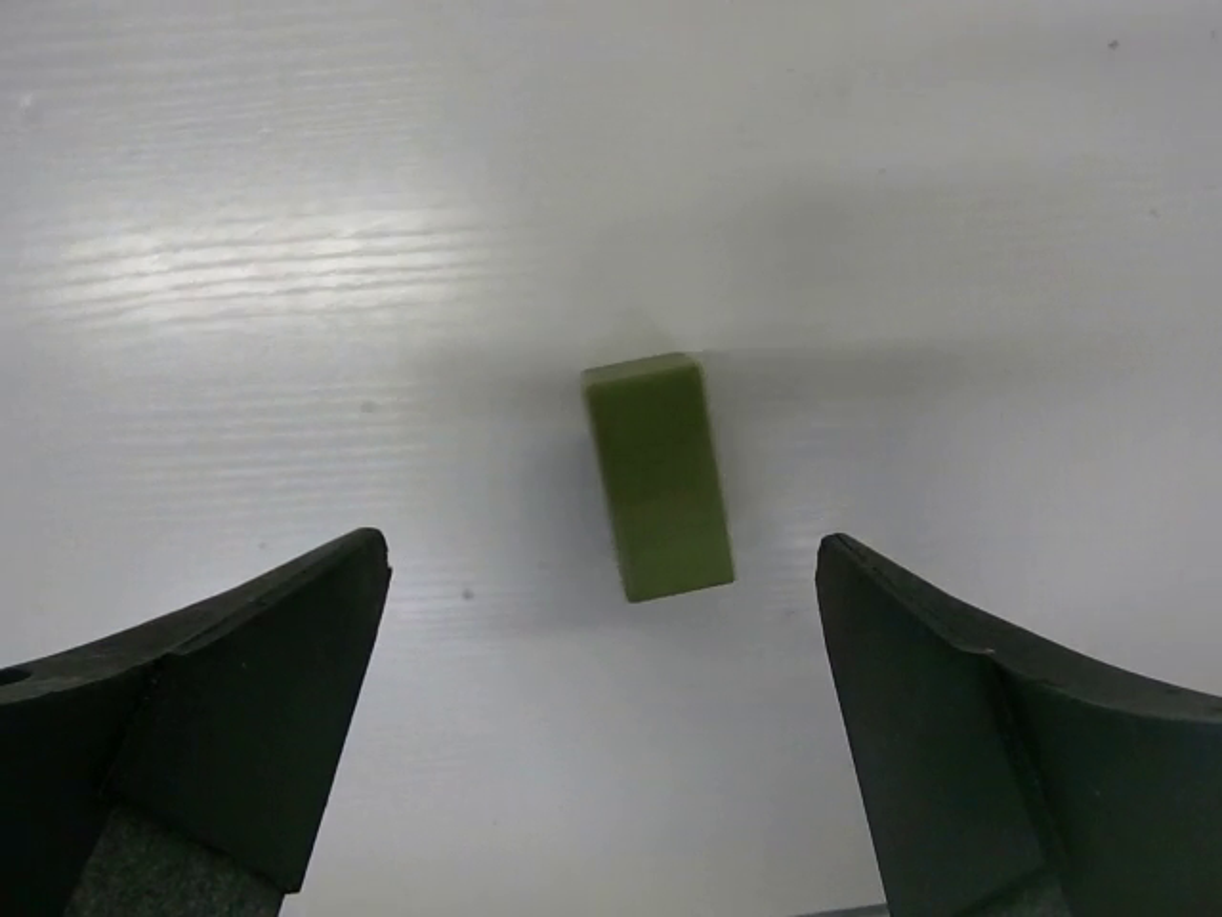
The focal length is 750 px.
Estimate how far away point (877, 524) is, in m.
0.230
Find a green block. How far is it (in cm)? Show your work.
Position in the image: (646, 409)
Edge pixels: (604, 487), (715, 465)
Span in pixels = sqrt((715 - 604)**2 + (487 - 465)**2) = 113 px
Real span ~ 2.9 cm
Distance = focal length * real span / span in pixels = 750 * 2.9 / 113 = 19.2 cm
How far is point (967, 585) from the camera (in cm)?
23.8
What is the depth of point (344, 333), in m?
0.203
